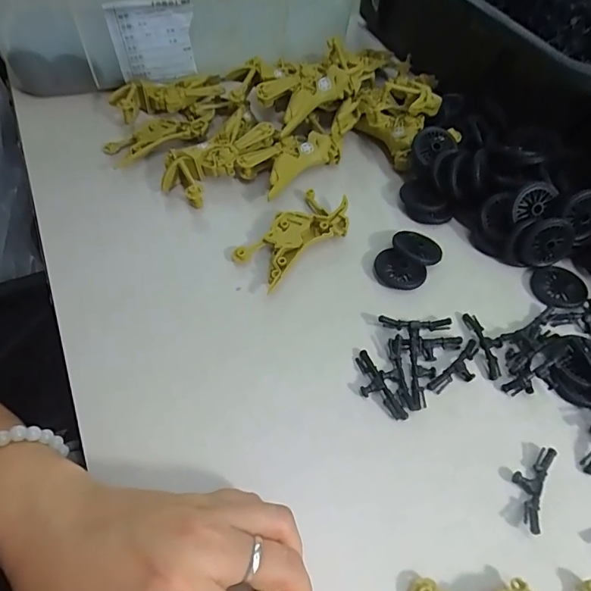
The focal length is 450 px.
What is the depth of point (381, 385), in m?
0.27
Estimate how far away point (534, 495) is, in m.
0.24
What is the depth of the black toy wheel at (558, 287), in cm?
32.7
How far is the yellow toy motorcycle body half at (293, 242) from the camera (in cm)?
33.5
